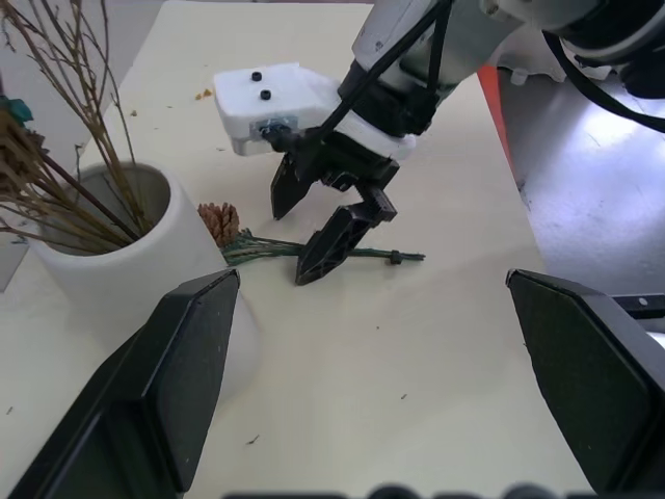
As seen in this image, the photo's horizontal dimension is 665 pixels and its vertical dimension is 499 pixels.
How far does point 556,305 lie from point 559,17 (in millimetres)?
168

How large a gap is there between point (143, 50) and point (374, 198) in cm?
41.3

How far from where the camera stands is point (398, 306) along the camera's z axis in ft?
0.953

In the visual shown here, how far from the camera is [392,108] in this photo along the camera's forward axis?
0.747 ft

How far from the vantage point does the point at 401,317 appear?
28.5cm

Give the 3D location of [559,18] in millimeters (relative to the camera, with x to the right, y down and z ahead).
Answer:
(104, -108, 187)

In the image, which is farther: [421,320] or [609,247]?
[609,247]

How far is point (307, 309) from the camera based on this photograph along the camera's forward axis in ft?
0.945

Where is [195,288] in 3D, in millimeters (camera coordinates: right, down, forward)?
(-28, 8, 85)

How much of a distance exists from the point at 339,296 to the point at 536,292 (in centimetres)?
20.8

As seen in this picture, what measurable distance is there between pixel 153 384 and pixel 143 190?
14.5 cm

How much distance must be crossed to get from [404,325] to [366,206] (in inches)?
3.46

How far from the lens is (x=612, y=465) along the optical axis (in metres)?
0.065

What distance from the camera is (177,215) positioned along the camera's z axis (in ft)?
0.530

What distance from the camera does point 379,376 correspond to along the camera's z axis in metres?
0.262

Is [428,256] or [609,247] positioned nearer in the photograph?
[428,256]

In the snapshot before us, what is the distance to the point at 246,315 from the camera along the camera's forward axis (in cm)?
26.9

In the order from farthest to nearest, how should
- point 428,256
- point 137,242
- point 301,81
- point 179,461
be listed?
point 428,256
point 301,81
point 137,242
point 179,461

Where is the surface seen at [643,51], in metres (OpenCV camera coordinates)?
(0.148, -0.095, 0.194)

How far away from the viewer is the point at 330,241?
0.260 meters

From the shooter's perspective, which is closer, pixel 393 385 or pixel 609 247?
pixel 393 385

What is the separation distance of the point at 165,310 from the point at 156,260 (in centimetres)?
9.1

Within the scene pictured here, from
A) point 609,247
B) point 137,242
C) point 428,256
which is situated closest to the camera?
point 137,242
